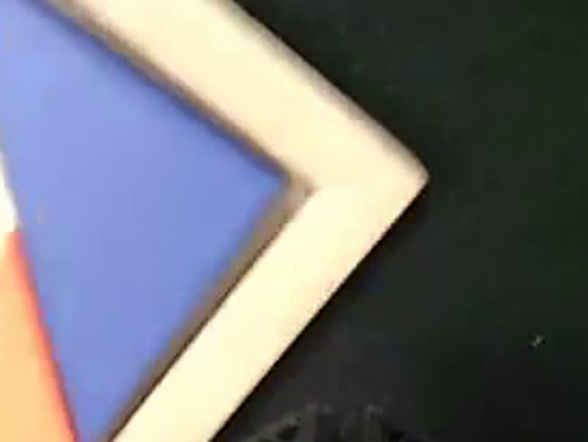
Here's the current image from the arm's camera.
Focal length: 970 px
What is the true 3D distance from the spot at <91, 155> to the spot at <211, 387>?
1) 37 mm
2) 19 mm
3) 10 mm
1
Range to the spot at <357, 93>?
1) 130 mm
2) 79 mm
1
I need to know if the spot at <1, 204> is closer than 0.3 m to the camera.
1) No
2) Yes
2
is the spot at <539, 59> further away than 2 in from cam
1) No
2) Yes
2
